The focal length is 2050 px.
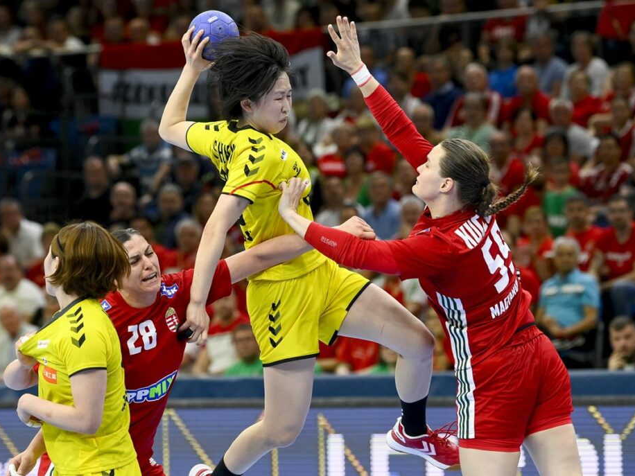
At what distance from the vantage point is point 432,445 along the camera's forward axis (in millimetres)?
9273

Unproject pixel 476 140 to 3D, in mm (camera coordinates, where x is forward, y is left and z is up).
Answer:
(19483, -1510, 921)

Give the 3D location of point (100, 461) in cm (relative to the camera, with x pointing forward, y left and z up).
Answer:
(716, 76, -78)

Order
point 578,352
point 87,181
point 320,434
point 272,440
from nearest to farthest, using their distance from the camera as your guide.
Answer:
point 272,440, point 320,434, point 578,352, point 87,181

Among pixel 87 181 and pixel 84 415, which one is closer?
pixel 84 415

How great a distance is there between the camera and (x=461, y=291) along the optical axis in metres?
8.05

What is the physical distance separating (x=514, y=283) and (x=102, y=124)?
16433 millimetres

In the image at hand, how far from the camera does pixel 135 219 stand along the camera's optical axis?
19689 millimetres

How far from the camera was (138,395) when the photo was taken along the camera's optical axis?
8.28 m

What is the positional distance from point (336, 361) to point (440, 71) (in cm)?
603

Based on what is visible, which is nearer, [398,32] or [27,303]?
[27,303]

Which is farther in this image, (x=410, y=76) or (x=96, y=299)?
(x=410, y=76)

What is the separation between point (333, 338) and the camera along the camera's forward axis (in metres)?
9.06

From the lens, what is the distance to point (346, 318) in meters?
8.97

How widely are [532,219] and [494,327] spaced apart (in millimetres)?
8914

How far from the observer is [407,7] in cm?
2439

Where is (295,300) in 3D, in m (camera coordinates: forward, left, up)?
(8.82, 0.09, -0.27)

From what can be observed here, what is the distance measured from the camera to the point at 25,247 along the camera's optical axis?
20909 millimetres

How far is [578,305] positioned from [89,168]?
24.7 feet

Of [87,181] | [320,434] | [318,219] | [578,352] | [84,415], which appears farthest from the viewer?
[87,181]

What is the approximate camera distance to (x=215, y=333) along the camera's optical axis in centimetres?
1667

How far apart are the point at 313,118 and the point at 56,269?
1450 centimetres

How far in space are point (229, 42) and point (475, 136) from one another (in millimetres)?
10920
